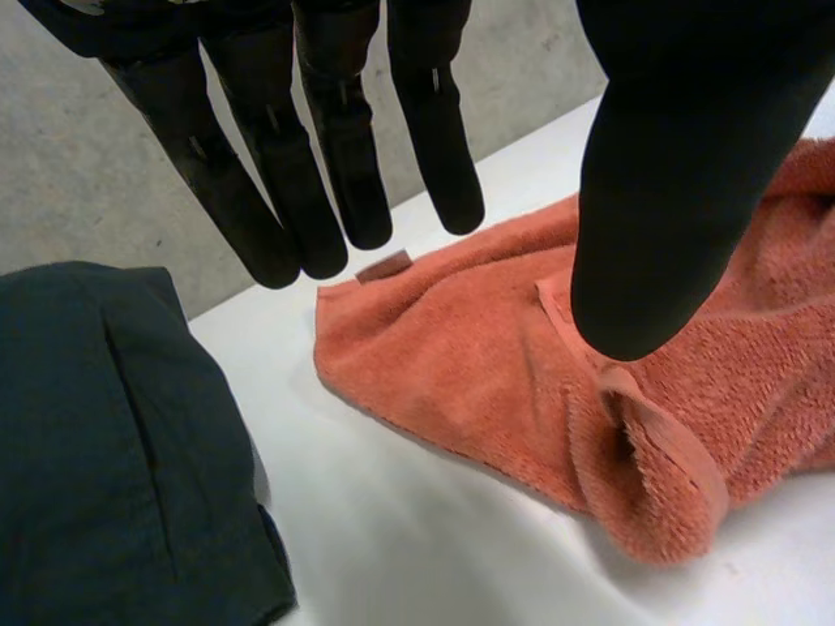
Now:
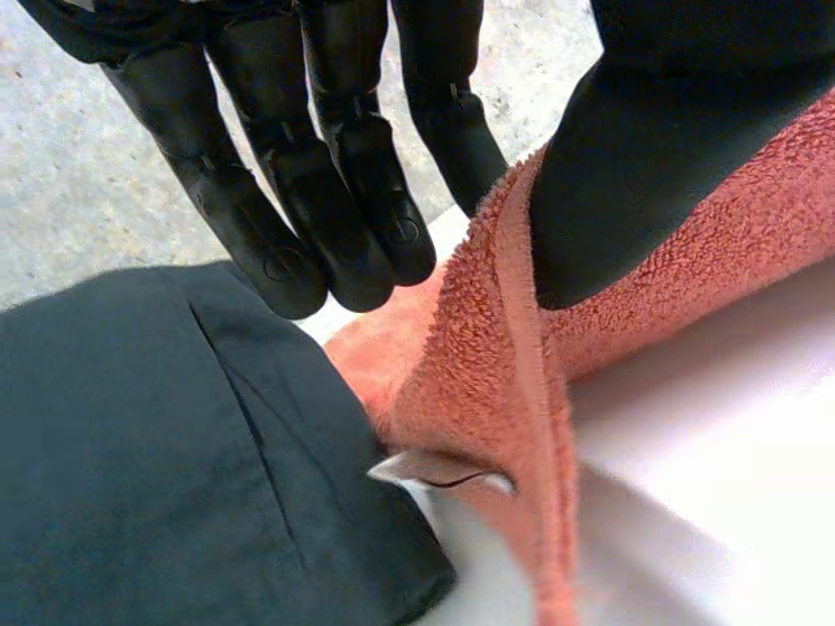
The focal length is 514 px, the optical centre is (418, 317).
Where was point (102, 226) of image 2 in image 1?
[25, 178]
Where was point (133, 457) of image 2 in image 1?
[37, 472]
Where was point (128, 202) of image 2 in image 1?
[56, 158]
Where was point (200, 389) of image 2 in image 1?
[106, 413]
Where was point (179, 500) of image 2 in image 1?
[75, 514]
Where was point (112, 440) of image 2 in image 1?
[19, 455]
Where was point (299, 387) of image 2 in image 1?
[197, 416]
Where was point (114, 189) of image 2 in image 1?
[42, 142]
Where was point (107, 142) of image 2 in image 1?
[40, 92]
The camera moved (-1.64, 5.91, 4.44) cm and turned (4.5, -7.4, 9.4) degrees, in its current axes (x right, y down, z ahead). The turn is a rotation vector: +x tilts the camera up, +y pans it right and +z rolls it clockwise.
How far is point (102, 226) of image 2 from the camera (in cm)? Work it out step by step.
In image 1: (25, 178)
Lens distortion: small
With the camera's turn undone = (25, 178) rotated by (-4.5, 7.4, -9.4) degrees = (113, 284)
Parallax in y = 284 − 226 = 58 px
Pixels from centre = 284 − 317 = -33 px
Depth = (focal length × move down − pixels from centre × move ahead) / parallax = (514 × 5.91 − (-33) × 4.44) / 58 = (3037.74 − (-146.52)) / 58 = 3184.26 / 58 = 54.9 cm
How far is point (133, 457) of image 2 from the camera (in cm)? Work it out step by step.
In image 1: (37, 472)
Lens distortion: small
With the camera's turn undone = (37, 472) rotated by (-4.5, 7.4, -9.4) degrees = (153, 556)
Parallax in y = 556 − 457 = 99 px
Pixels from centre = 556 − 317 = 239 px
Depth = (focal length × move down − pixels from centre × move ahead) / parallax = (514 × 5.91 − 239 × 4.44) / 99 = (3037.74 − 1061.16) / 99 = 1976.58 / 99 = 20.0 cm
